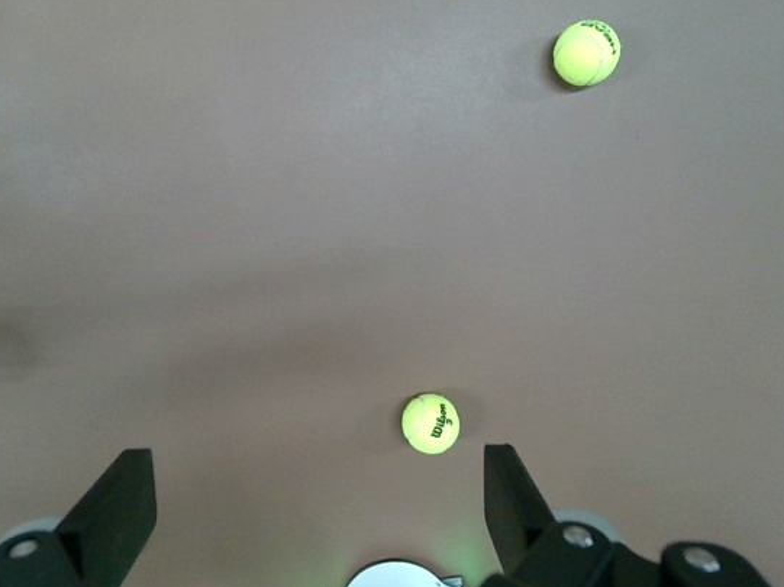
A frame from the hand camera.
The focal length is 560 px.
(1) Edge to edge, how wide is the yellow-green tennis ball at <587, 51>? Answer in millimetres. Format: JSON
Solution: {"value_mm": 64}
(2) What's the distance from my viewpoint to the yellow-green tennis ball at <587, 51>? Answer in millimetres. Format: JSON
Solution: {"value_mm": 573}
